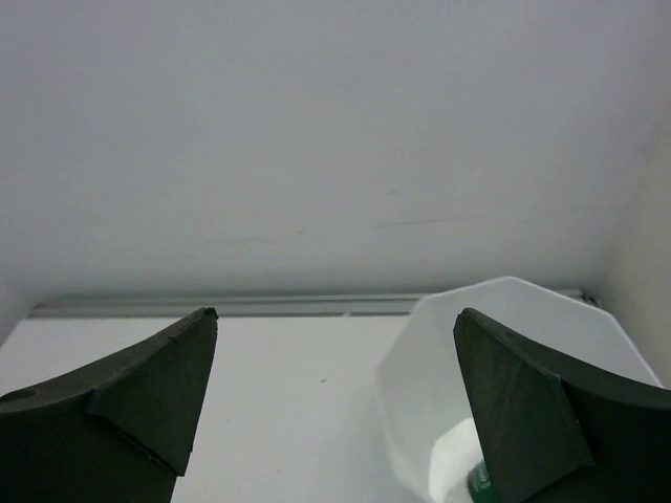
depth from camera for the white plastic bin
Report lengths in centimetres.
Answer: 55.8 cm
